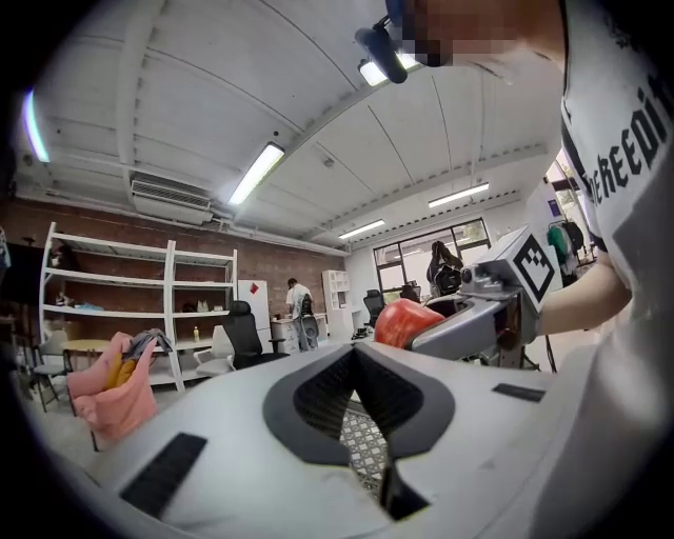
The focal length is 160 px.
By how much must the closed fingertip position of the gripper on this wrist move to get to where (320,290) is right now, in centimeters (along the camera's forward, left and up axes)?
(373.2, 56.3, -54.5)

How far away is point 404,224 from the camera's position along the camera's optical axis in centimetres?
383.3

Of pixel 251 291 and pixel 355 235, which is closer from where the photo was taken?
pixel 251 291

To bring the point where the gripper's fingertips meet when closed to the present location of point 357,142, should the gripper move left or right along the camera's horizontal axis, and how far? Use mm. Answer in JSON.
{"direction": "right", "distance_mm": 143}

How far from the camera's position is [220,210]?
6.612 feet

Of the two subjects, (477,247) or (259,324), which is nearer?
(259,324)

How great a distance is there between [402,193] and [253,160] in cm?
216.9

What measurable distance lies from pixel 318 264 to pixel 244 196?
2575 millimetres

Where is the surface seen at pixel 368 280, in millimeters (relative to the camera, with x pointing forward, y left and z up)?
(4365, -691, -413)

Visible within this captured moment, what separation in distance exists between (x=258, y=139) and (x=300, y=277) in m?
2.695

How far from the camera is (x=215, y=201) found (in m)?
1.712

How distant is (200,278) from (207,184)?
1.333 meters

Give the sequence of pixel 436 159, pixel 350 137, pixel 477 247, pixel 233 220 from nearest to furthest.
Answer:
pixel 350 137 < pixel 436 159 < pixel 233 220 < pixel 477 247

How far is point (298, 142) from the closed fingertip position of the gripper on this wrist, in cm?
171.2

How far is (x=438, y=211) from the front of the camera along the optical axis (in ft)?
10.584

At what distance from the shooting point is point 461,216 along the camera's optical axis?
10.378 feet

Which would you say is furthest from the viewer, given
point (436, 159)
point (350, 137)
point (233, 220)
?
point (233, 220)

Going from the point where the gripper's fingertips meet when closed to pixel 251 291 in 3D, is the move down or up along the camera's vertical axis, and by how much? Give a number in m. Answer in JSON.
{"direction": "down", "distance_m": 0.313}

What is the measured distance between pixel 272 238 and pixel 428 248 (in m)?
3.629

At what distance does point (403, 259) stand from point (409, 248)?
314 millimetres

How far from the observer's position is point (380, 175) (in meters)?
2.003

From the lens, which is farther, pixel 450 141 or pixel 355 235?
pixel 355 235

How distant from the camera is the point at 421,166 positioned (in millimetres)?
1856

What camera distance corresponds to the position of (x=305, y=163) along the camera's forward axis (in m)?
1.648

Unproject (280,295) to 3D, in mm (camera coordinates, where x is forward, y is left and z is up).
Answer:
(2929, 1215, -575)

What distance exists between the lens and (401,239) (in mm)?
4084

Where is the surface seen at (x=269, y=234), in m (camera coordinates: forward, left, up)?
(2.693, 1.346, 0.574)
